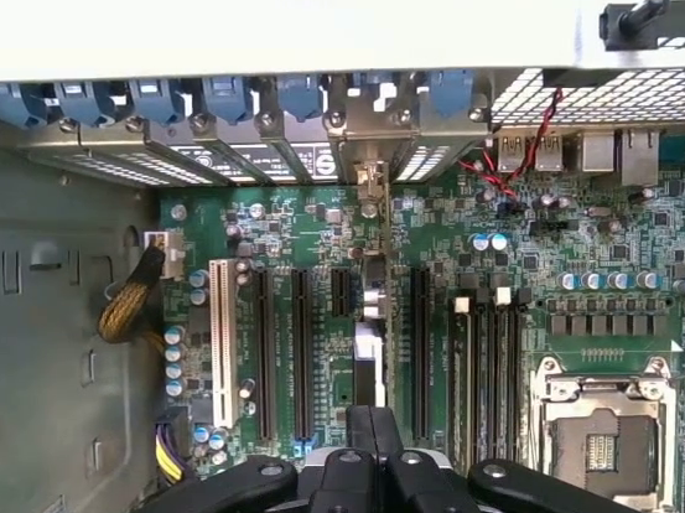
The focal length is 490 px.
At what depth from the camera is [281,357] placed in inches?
10.05

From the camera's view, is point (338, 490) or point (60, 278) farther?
point (60, 278)

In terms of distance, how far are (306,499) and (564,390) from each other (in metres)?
0.19

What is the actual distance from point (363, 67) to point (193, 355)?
7.66 inches

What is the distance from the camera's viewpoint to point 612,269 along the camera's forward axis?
251 mm

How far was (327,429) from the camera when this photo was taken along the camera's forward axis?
25.6 centimetres

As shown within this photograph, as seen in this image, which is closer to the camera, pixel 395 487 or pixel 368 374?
pixel 395 487

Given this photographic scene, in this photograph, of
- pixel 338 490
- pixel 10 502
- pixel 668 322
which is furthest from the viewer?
pixel 668 322

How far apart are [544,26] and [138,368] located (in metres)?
0.22

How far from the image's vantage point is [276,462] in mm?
107

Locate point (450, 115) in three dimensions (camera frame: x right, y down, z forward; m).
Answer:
(0.031, -0.041, 0.143)

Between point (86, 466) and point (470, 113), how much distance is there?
19.8 cm

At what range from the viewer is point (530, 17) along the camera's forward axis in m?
0.10

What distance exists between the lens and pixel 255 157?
0.18m

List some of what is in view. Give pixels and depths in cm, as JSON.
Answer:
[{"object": "motherboard", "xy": [559, 253], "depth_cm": 25.2}]

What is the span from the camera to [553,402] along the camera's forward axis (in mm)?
250

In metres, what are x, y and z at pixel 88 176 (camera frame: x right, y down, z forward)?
(-0.105, -0.033, 0.201)

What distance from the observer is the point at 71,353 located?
0.19 m
